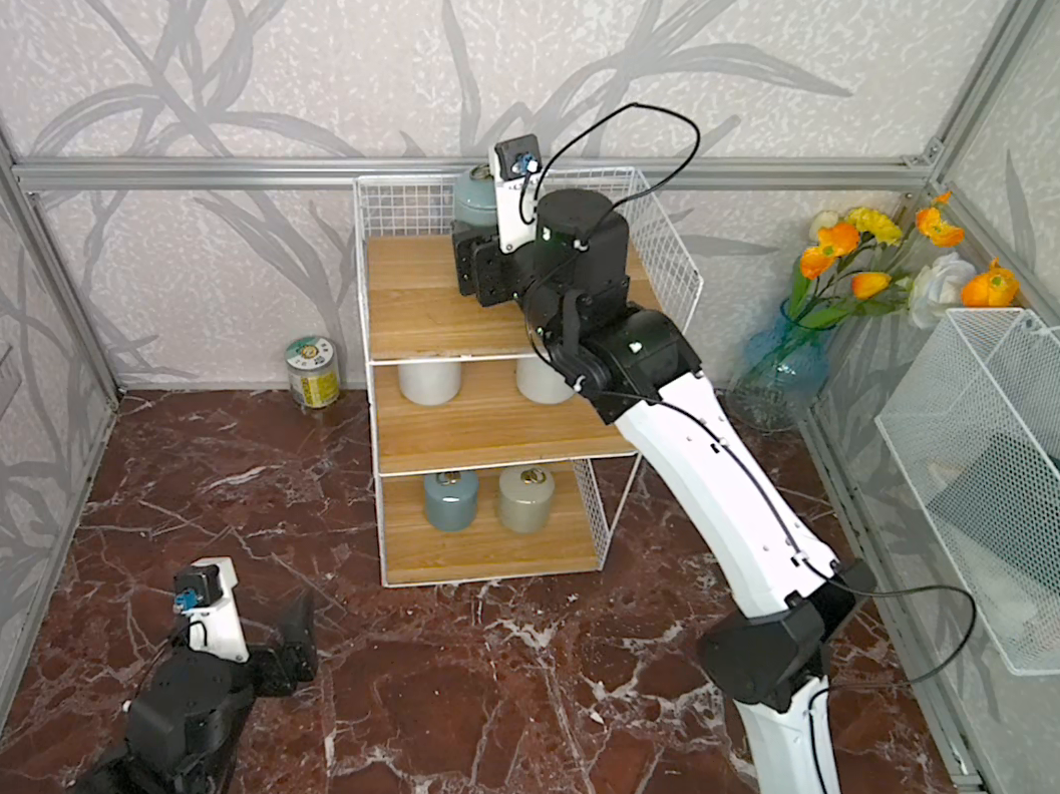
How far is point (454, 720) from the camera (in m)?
0.89
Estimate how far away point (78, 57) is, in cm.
86.8
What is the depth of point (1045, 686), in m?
0.82
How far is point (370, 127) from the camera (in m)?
0.94
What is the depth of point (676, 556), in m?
1.03
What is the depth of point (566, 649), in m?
0.94
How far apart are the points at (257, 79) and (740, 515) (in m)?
0.75
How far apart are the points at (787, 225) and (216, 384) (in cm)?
92.8
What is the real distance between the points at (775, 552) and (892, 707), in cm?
53.8
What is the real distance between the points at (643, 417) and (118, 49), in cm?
75.6
